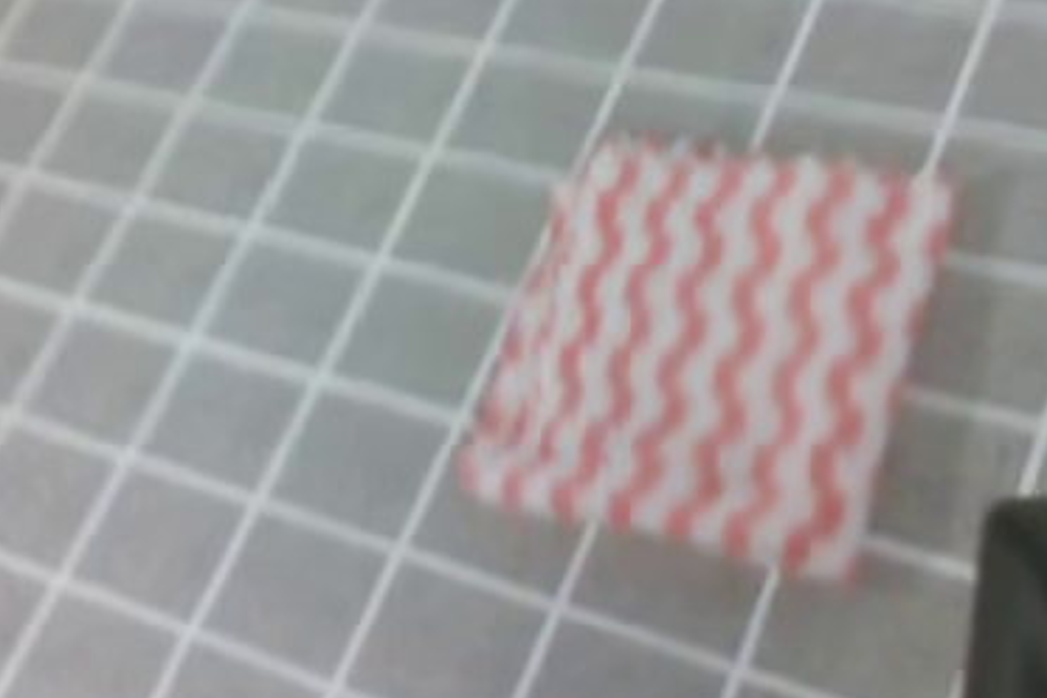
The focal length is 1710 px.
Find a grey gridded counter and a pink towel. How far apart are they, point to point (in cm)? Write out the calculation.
Grey gridded counter: at (57, 49), depth ≈ 60.5 cm
Pink towel: at (721, 356), depth ≈ 43.7 cm
Offset across the image ≈ 22.8 cm
Depth offset = 60.5 − 43.7 = 16.8 cm
Straight-line distance = √(offset across the image² + depth offset²) = √(22.8² + 16.8²) = 28.3 cm
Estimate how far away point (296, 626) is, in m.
0.446
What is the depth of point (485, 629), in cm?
42.6
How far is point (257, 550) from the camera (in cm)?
46.3
